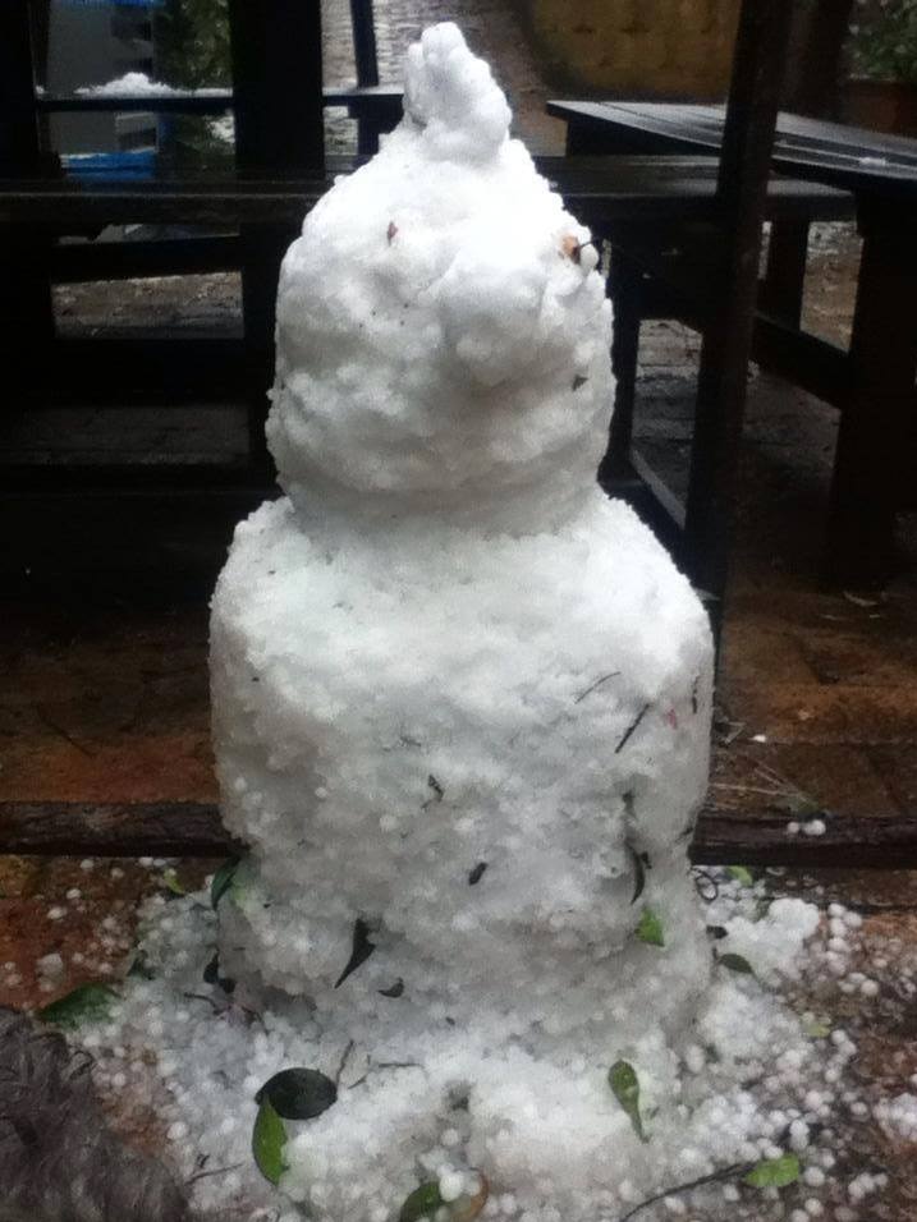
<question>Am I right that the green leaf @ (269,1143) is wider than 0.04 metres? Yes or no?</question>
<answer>no</answer>
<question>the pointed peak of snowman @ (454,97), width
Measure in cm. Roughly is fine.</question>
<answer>approximately 5 centimetres</answer>
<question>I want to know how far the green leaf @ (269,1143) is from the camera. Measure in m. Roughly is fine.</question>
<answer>approximately 1.13 metres</answer>
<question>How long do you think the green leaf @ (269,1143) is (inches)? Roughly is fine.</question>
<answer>approximately 2 inches</answer>
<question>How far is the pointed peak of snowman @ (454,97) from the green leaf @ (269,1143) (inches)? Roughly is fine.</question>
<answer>approximately 23 inches</answer>
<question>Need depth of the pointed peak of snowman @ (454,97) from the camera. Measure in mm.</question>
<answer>approximately 1070 millimetres</answer>
